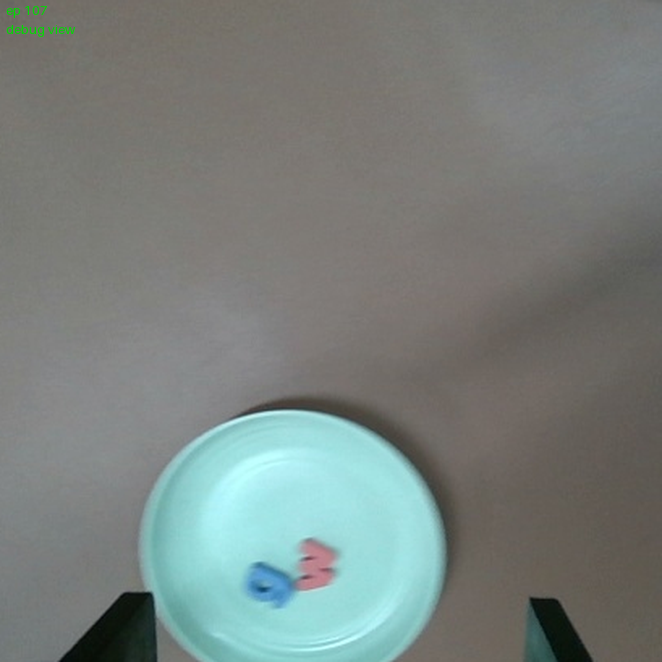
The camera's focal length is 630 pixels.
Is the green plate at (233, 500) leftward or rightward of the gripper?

It's left for the green plate at (233, 500).

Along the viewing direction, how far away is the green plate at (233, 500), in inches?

Roughly 17.0 inches from the viewpoint.

